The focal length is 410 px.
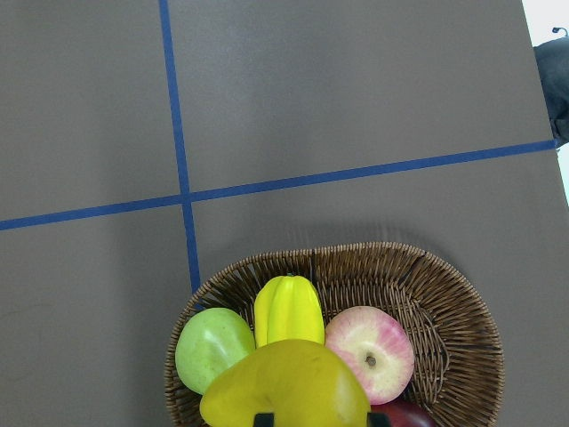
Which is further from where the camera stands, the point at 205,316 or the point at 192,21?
the point at 192,21

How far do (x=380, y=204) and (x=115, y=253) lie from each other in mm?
288

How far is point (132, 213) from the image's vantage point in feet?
1.450

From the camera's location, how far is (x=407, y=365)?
0.346m

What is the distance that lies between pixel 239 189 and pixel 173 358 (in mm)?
180

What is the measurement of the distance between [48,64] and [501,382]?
1.865 ft

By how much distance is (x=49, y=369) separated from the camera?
1.399 ft

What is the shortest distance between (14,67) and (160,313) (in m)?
0.322

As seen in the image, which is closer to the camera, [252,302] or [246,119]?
[252,302]

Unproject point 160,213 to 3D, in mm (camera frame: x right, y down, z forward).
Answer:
(-134, 1, 442)

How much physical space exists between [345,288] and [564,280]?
232 mm

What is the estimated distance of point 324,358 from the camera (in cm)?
17.7

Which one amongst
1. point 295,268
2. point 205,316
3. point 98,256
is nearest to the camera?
point 205,316

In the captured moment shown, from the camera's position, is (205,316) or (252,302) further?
(252,302)

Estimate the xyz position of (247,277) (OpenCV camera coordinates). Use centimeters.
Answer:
(-3.7, 6.4, 40.4)

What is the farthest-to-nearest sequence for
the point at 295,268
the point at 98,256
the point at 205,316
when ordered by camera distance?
the point at 98,256 → the point at 295,268 → the point at 205,316

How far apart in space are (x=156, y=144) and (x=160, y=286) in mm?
153

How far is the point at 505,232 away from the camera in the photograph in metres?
0.436

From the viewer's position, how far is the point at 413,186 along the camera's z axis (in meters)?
0.442

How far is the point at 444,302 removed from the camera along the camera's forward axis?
401 millimetres

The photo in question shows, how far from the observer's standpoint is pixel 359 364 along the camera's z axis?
34.6cm

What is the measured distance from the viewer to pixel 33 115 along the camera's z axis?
454 mm

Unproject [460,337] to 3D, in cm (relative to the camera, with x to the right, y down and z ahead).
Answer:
(17.1, 12.2, 39.6)
